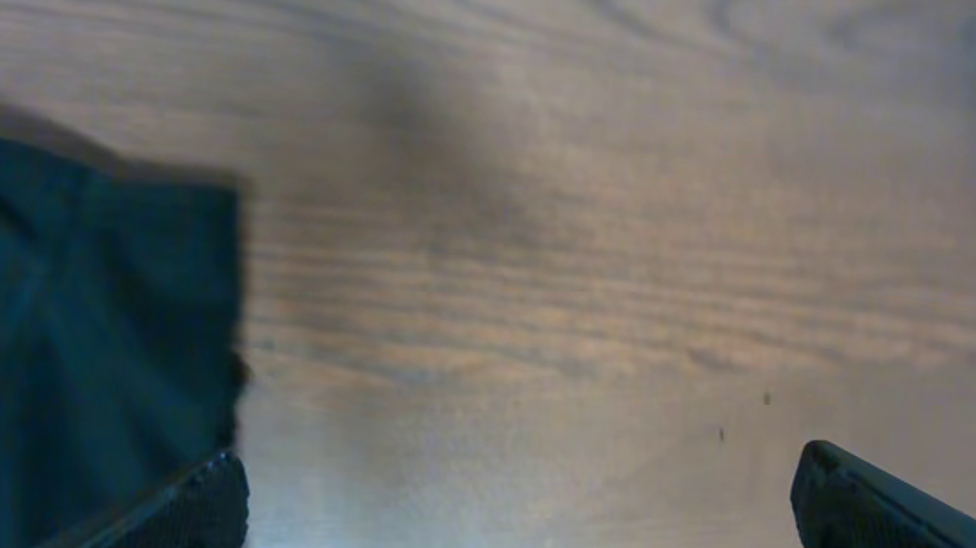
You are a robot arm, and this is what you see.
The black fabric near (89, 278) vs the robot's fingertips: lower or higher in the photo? higher
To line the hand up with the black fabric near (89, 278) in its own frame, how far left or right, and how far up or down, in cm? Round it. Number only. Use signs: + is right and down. [-17, 3]
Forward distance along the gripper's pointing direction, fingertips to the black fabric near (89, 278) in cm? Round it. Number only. 14
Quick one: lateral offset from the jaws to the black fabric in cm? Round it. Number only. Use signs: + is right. -17
